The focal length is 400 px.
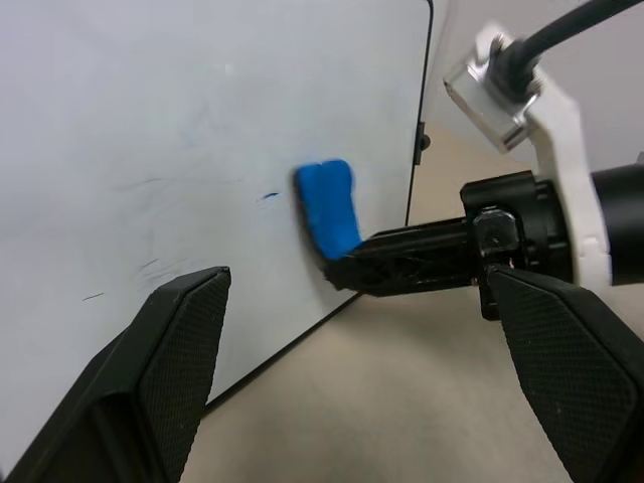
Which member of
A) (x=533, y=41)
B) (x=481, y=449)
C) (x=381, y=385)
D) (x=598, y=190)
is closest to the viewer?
(x=533, y=41)

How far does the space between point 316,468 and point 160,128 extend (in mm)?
160

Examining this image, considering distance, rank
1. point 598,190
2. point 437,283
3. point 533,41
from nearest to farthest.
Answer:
point 533,41 < point 598,190 < point 437,283

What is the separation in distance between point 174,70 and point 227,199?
55 mm

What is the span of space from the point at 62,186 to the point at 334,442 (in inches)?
6.36

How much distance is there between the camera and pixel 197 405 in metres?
0.082

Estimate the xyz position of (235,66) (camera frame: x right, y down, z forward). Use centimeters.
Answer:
(-3.4, -7.0, 15.6)

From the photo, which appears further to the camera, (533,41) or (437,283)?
(437,283)

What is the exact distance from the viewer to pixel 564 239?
5.65 inches

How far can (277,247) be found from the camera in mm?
206

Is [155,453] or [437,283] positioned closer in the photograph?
[155,453]

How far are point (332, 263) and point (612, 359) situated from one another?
0.141m

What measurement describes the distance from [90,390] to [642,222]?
0.560ft

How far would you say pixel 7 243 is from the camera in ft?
0.365

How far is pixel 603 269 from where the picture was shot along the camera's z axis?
0.137 meters

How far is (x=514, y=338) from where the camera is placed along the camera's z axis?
0.304 feet

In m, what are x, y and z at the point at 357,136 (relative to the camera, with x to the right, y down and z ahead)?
(0.021, -0.064, 0.238)

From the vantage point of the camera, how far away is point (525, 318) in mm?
87

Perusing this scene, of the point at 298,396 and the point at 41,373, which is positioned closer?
the point at 41,373

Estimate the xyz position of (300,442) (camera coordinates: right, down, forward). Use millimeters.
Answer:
(-11, 97, 192)

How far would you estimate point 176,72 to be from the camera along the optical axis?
0.138m

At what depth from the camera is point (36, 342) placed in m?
0.125
